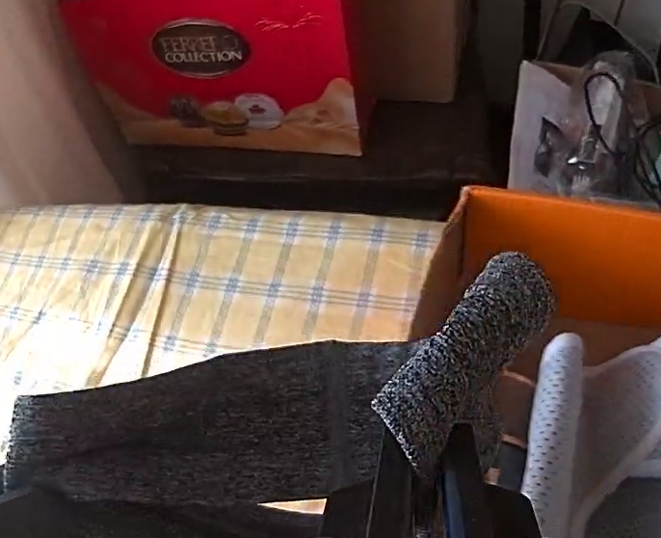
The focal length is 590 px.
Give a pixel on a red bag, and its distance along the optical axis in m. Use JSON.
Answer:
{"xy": [218, 58], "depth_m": 0.535}

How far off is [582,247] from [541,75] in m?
0.380

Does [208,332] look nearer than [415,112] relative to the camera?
Yes

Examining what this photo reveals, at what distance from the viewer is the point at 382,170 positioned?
2.009 ft

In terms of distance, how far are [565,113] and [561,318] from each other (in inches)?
13.33

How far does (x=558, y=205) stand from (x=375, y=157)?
0.379 metres

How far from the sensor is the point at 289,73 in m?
0.542

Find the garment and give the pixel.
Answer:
[208,415]

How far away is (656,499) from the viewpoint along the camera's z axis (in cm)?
21.6

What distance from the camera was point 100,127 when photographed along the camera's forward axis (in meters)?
0.610

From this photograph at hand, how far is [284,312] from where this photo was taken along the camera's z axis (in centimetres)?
35.9

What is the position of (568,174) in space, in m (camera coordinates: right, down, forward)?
(0.227, -0.093, 0.538)

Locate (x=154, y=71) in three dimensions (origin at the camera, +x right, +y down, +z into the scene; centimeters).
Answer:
(-18.1, -19.5, 55.7)

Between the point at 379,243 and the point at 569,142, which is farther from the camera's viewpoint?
the point at 569,142

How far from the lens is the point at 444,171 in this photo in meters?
0.604

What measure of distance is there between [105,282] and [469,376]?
332 mm

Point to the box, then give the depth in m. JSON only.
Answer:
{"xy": [632, 260], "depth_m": 0.268}

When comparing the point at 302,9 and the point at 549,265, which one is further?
the point at 302,9

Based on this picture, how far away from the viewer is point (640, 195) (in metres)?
0.510

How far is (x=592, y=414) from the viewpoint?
10.16 inches
